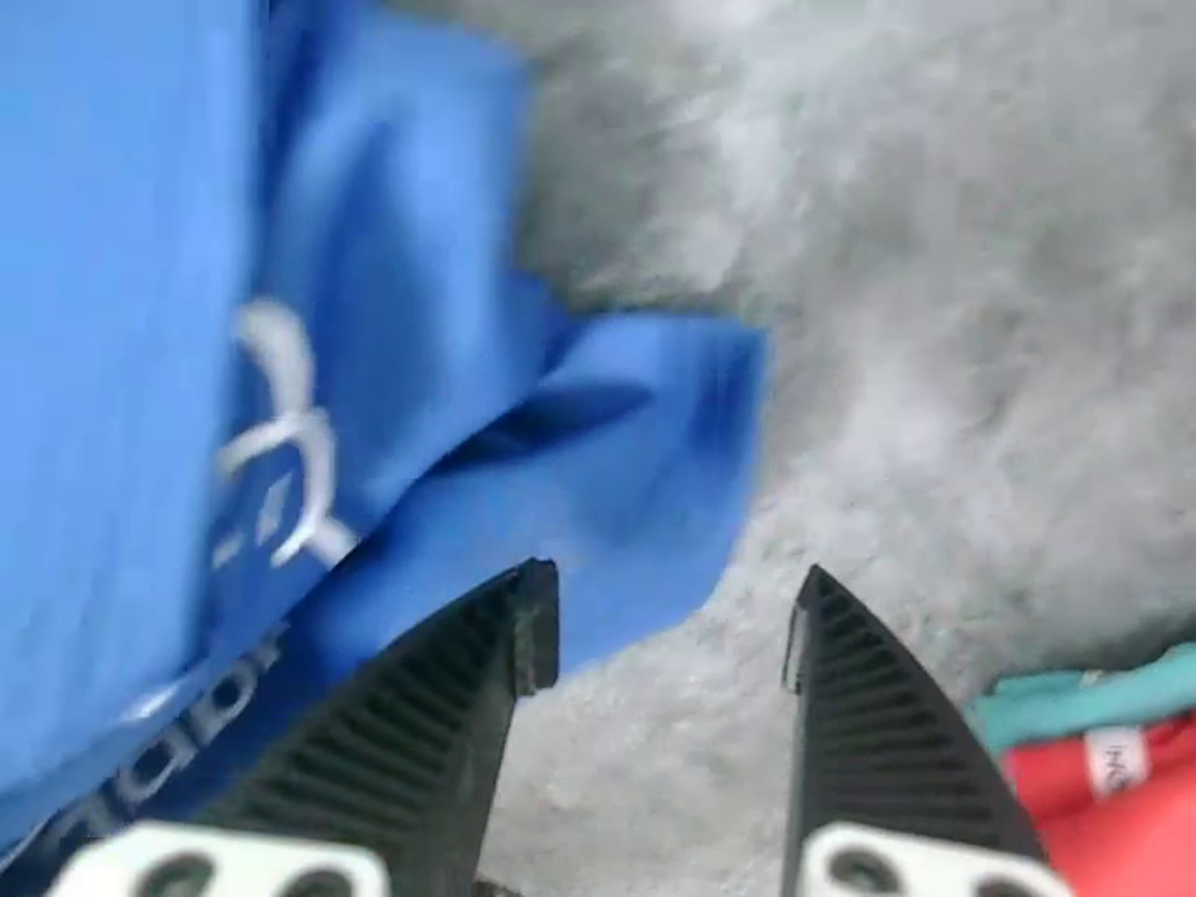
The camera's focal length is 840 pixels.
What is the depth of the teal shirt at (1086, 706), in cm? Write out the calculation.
True size ~ 1.4 cm
Edge pixels: (1079, 672), (1092, 730)
Size in pixels = sqrt((1092 - 1079)**2 + (730 - 672)**2) = 59 px
Depth = focal length * true size / size in pixels = 840 * 1.4 / 59 = 19.9 cm
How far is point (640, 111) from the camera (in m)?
0.14
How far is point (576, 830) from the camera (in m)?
0.25
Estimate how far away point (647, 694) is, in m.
0.21
